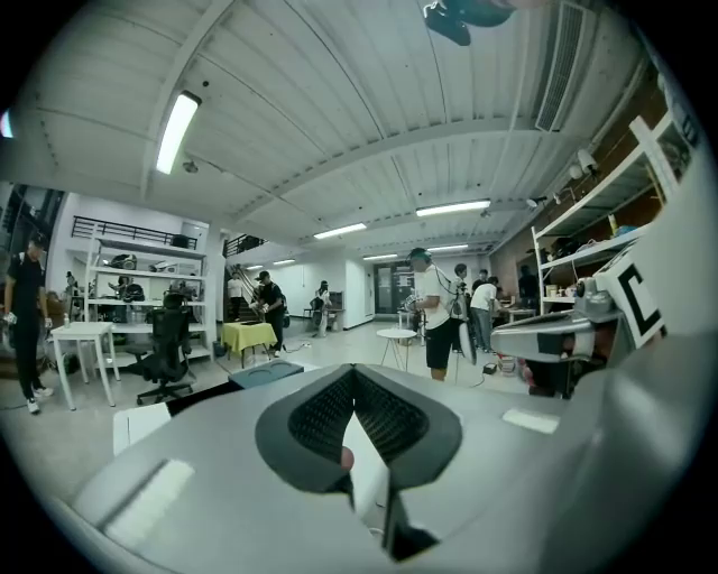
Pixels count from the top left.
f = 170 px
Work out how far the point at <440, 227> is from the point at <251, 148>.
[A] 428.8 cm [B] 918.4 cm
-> A
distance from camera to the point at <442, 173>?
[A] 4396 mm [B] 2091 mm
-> B
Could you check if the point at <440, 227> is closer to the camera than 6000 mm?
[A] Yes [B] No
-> A
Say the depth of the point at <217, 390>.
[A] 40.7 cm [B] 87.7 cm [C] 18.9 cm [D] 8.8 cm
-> A
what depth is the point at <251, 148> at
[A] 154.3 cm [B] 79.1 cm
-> A
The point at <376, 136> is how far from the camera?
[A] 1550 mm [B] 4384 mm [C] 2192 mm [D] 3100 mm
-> A
